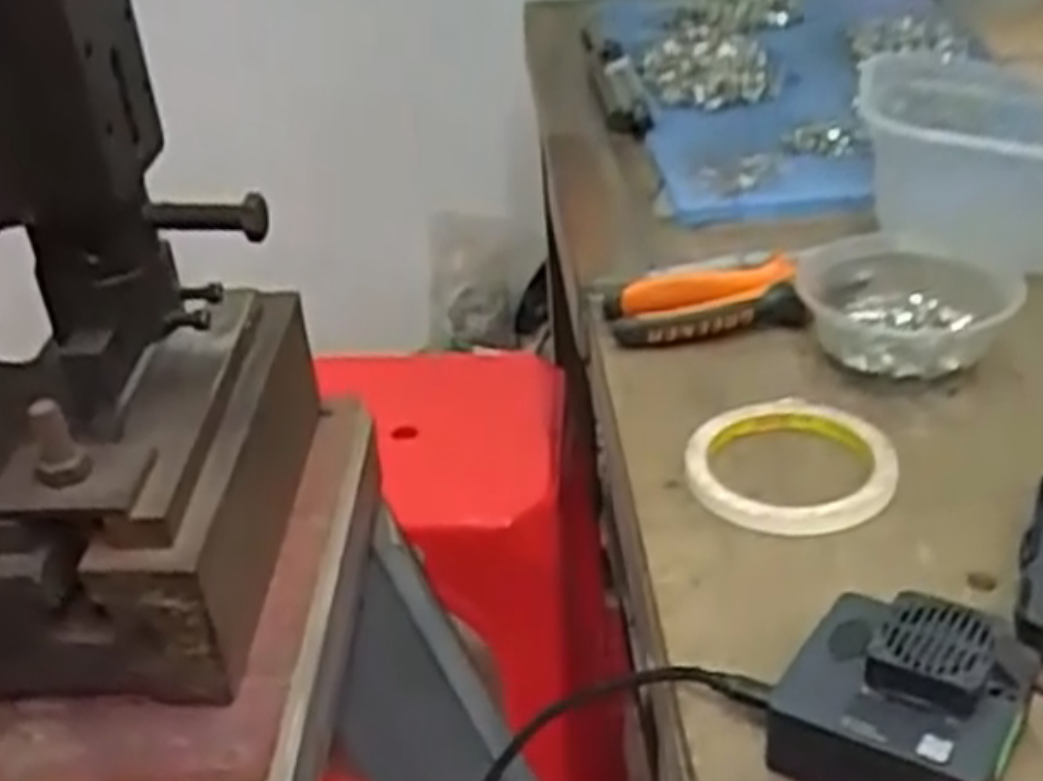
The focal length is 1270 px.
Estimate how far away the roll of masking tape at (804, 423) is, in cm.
60.5
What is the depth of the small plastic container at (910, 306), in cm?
68.9
